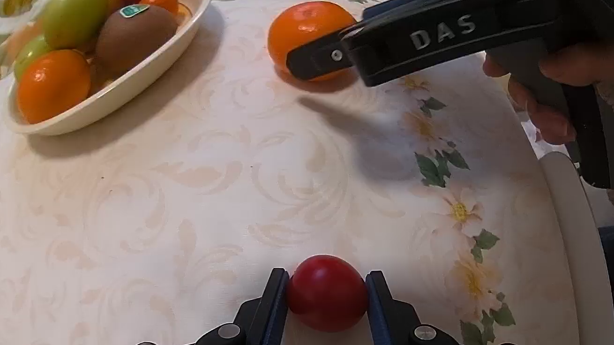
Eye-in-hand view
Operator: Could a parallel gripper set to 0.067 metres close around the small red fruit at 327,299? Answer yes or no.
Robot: Yes
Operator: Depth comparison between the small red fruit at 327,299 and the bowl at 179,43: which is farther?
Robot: bowl
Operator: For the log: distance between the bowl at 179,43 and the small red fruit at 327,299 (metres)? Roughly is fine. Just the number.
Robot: 0.18
